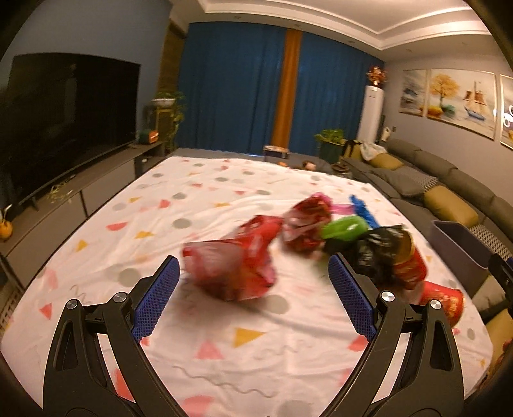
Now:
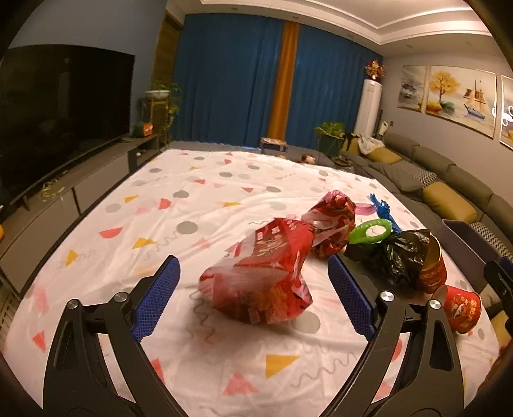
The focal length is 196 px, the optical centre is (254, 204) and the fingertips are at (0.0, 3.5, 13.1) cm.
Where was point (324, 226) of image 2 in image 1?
[301, 223]
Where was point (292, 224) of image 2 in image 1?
[268, 219]
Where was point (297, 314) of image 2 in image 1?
[262, 293]
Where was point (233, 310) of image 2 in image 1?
[211, 288]
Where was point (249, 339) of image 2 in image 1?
[223, 313]
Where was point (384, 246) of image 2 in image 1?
[357, 241]
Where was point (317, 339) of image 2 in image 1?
[285, 320]
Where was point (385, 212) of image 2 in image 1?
[362, 211]
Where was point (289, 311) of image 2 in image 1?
[255, 290]
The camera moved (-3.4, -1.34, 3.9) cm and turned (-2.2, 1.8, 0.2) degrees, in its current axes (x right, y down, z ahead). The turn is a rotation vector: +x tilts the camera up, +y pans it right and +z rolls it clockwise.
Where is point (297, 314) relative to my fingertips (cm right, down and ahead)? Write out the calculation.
In image 1: (262, 293)
Lens distortion: too large to triangulate
Depth ≈ 14.6 cm
Right of the camera ≈ 3.7 cm
Down from the camera ≈ 9.4 cm
From the fingertips = (right, down, depth) - fingertips = (3.7, 9.4, 14.6) - (0.0, 3.5, 13.1) = (3.7, 5.9, 1.5) cm
Between the fingers? no
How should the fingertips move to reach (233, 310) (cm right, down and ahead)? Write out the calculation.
In image 1: (211, 288)
Lens distortion: too large to triangulate
Depth ≈ 16.2 cm
Right of the camera ≈ -1.9 cm
Down from the camera ≈ 9.8 cm
From the fingertips = (right, down, depth) - fingertips = (-1.9, 9.8, 16.2) - (0.0, 3.5, 13.1) = (-1.9, 6.3, 3.1) cm
Between the fingers? no
